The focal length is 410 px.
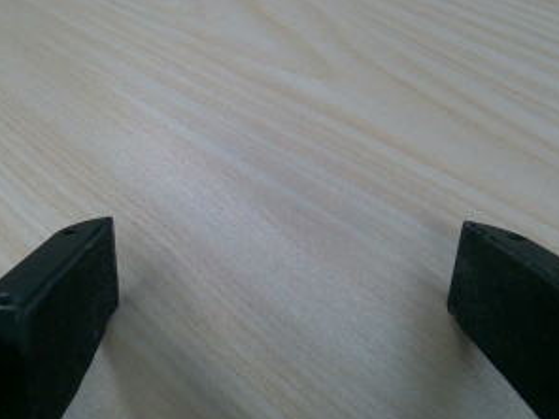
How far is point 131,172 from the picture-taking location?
116 millimetres

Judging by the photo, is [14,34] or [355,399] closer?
[355,399]

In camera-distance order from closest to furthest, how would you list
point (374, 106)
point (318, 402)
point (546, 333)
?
point (546, 333) < point (318, 402) < point (374, 106)

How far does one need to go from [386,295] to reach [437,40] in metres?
0.099

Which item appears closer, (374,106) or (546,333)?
(546,333)

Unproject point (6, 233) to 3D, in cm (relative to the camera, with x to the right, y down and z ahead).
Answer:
(-7.3, 0.6, 10.4)

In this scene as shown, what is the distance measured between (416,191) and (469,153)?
0.023 metres

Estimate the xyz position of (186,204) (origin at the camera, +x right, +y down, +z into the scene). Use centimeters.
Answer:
(-2.6, -0.1, 11.2)

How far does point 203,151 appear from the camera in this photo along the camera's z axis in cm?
12.1

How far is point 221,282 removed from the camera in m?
0.102

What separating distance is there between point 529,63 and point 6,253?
17.5cm

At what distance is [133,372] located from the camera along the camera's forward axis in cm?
9.0

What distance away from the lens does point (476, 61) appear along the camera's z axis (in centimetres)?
14.8

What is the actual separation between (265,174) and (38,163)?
6.7 cm

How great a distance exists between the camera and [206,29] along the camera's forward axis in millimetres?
147

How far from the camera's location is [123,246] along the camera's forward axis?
105 mm

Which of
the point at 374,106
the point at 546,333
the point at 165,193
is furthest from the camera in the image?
the point at 374,106

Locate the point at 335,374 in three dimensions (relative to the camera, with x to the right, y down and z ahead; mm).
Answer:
(12, 37, 94)

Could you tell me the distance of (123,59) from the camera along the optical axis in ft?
0.450

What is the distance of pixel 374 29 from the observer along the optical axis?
0.153 meters

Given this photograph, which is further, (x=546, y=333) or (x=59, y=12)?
(x=59, y=12)

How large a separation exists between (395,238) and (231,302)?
1.84 inches
